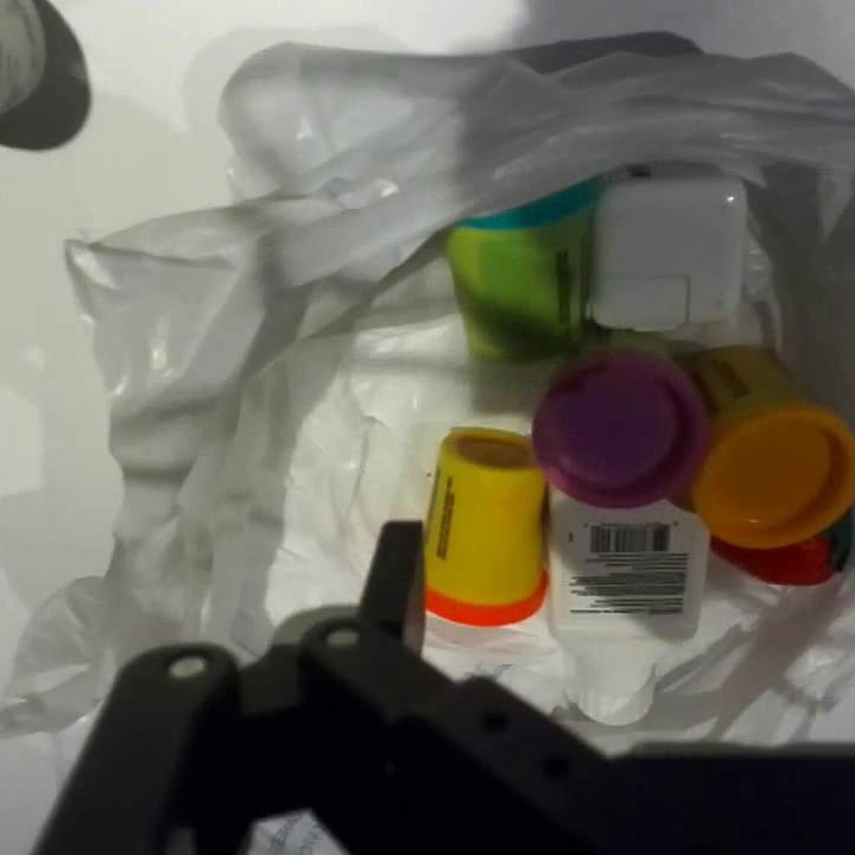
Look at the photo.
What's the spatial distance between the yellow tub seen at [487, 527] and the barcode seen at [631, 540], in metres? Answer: The distance is about 0.050 metres.
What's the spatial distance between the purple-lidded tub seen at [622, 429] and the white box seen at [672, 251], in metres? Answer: The distance is about 0.053 metres.
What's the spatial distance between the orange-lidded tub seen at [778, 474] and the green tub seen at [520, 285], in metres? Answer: The distance is about 0.096 metres.
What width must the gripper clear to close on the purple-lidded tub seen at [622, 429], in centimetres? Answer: I'd put it at 5.1 centimetres.
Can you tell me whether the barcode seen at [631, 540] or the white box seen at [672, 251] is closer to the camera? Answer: I'd say the white box.
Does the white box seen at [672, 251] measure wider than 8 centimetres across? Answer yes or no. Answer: no
